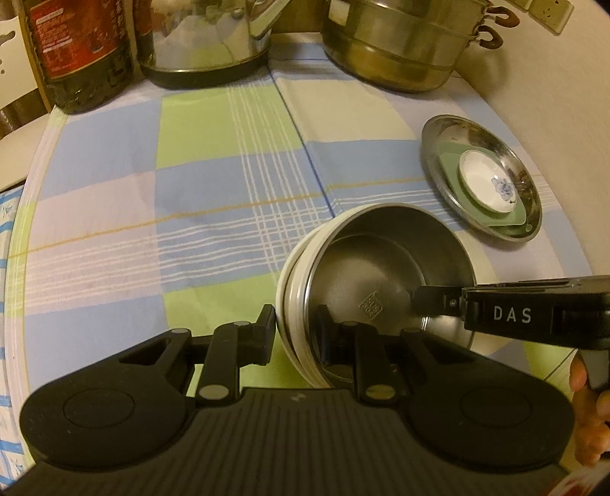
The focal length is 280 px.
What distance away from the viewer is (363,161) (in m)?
0.329

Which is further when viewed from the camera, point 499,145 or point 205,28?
point 499,145

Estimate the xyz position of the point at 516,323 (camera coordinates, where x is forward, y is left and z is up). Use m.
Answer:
(0.097, -0.099, -0.037)

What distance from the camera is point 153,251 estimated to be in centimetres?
24.5

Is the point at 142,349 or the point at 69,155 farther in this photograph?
the point at 69,155

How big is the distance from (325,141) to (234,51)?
195 millimetres

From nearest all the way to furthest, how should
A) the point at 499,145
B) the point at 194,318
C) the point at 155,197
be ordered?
the point at 194,318 → the point at 155,197 → the point at 499,145

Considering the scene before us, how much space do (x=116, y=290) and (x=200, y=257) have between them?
8.9cm

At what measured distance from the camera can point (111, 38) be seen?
0.848 ft

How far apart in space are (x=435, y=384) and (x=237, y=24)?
0.428m

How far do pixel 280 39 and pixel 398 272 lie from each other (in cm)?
52.0

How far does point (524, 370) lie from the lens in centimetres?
22.7

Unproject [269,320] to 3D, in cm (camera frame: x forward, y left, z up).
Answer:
(12.3, 1.3, -3.5)

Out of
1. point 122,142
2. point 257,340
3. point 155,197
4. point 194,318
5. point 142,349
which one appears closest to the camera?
point 142,349

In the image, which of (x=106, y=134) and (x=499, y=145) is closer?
(x=106, y=134)

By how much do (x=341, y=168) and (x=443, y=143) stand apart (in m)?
0.165

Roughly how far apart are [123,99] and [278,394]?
46.5 centimetres

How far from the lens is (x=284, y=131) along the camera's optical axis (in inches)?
13.34

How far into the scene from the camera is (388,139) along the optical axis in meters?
0.355

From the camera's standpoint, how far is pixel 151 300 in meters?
0.224

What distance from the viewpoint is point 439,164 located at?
0.319 metres

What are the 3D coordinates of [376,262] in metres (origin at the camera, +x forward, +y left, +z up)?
(0.180, -0.051, -0.013)

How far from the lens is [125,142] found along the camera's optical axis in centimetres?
30.1
